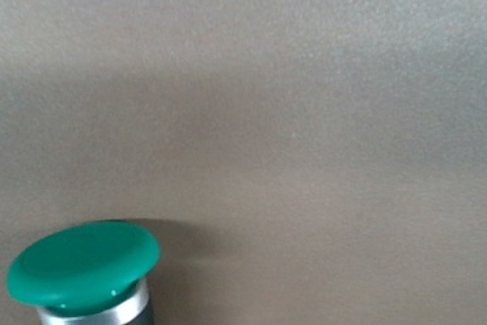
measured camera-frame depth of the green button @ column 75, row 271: 12.3 centimetres
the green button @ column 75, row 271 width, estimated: 3.8 centimetres
